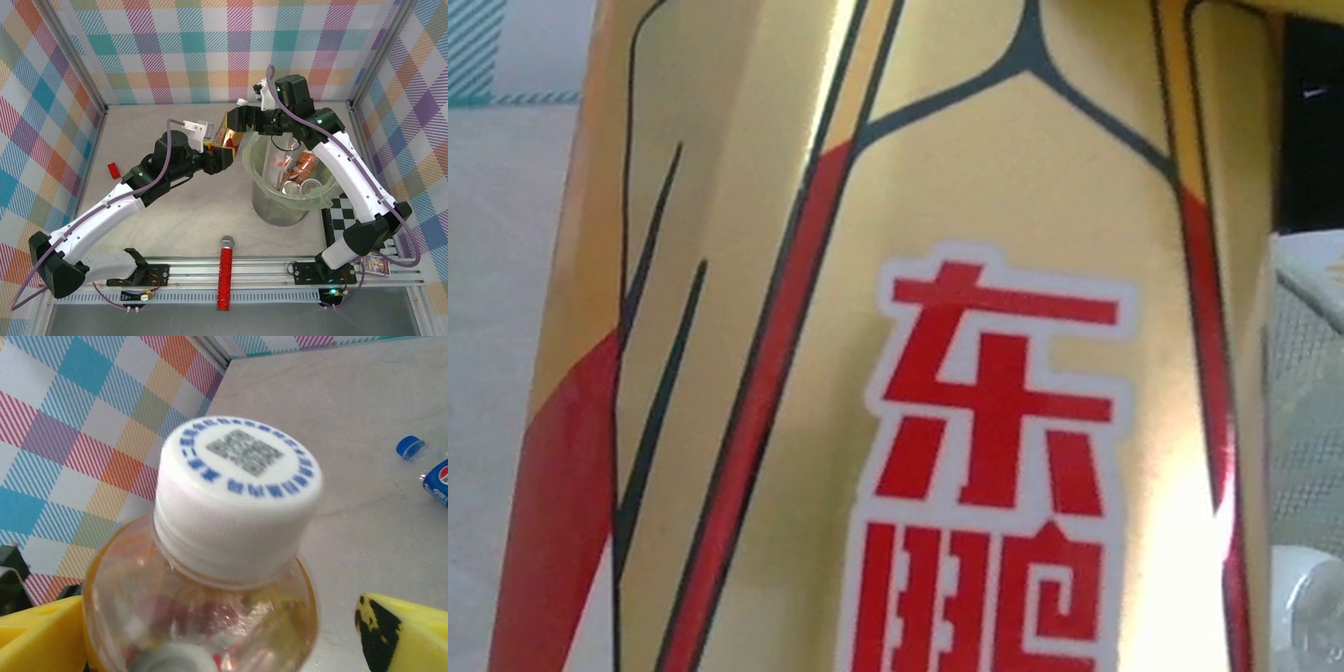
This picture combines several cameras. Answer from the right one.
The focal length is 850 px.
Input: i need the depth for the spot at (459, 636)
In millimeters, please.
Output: about 359 mm
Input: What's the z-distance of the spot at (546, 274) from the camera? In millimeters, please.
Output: about 528 mm
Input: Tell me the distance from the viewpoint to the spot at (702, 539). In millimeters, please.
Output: about 55 mm
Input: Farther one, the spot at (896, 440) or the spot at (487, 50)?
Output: the spot at (487, 50)
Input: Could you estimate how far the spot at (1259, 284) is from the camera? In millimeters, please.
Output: about 64 mm
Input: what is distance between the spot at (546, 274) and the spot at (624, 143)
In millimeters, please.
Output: about 507 mm
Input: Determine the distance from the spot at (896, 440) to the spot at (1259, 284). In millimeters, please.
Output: about 29 mm
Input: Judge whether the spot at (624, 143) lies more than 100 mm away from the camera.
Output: nope
